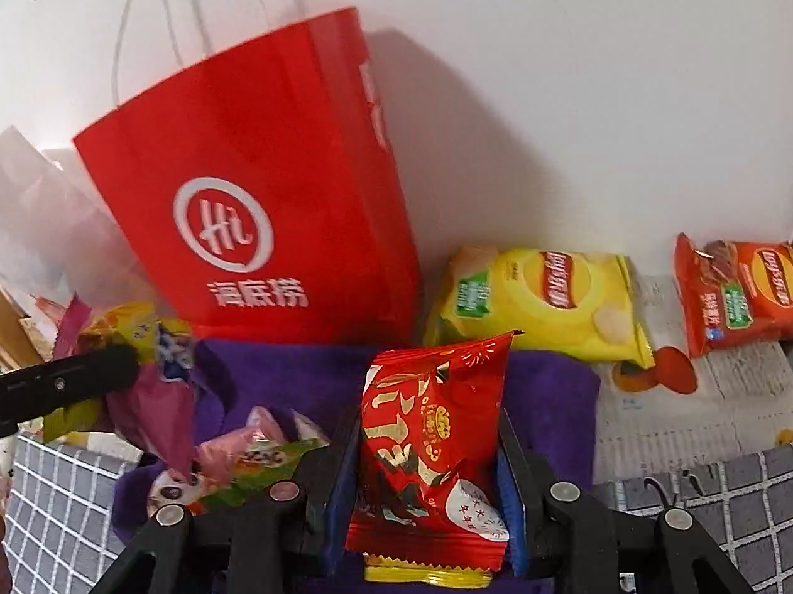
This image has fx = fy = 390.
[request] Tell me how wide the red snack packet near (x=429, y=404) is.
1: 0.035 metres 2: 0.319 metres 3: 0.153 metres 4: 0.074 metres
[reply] 1
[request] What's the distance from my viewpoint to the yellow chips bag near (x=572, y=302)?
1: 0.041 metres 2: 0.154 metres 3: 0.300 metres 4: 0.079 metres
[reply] 3
